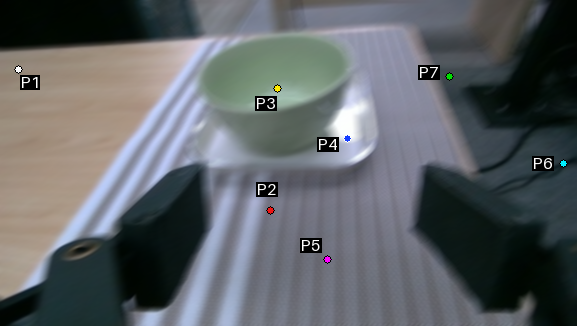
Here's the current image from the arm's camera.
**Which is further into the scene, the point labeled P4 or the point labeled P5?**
Farther: the point labeled P4

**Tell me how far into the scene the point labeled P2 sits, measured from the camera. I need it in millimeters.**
The camera is 217mm from the point labeled P2.

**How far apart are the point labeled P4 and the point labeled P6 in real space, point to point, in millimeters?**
Approximately 1208mm.

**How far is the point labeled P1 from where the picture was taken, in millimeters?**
467mm or so.

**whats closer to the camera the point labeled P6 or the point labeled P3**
I'd say the point labeled P3.

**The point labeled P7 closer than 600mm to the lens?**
Nope

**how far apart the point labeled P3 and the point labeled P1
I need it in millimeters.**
Just about 461mm.

